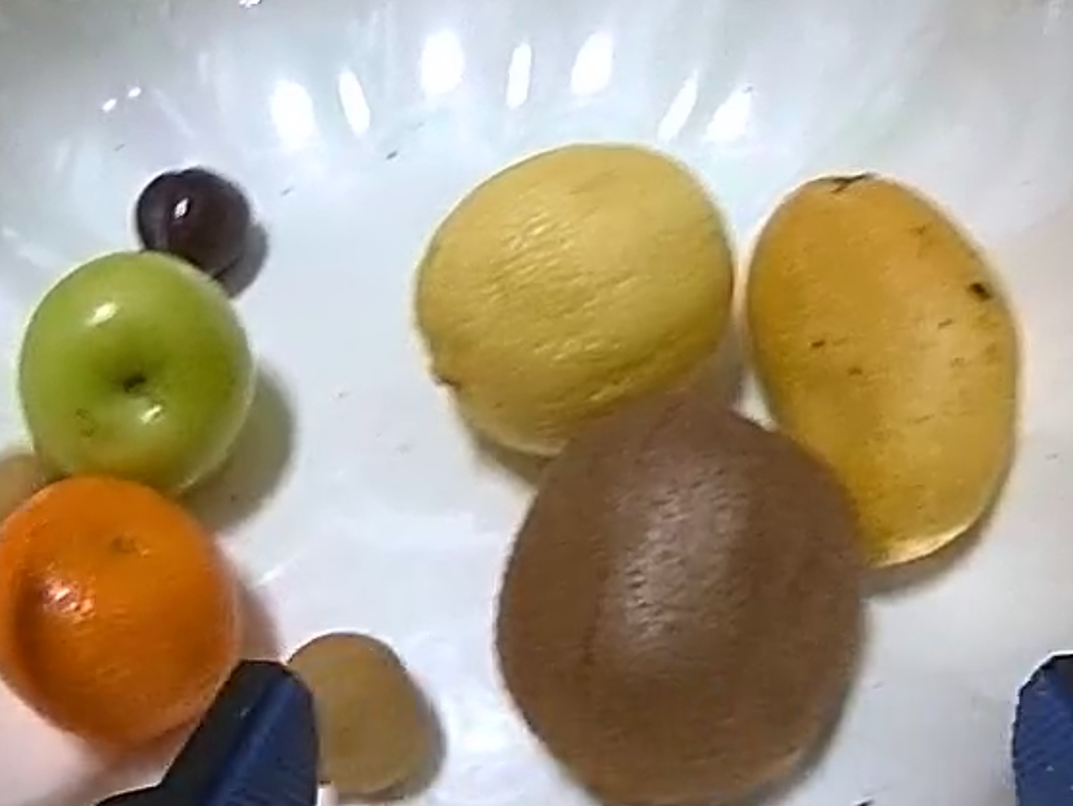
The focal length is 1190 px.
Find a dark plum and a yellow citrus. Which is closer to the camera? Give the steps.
Dark plum: at (197, 224), depth ≈ 25.1 cm
Yellow citrus: at (575, 291), depth ≈ 20.1 cm
Depths: 20.1 < 25.1
Closer to the camera: yellow citrus
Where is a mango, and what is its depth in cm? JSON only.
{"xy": [883, 368], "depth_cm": 20.0}
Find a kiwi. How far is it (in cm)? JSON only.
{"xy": [681, 604], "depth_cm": 16.7}
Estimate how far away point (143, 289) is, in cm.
20.7
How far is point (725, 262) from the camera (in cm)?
21.6
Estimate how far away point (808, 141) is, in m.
0.273
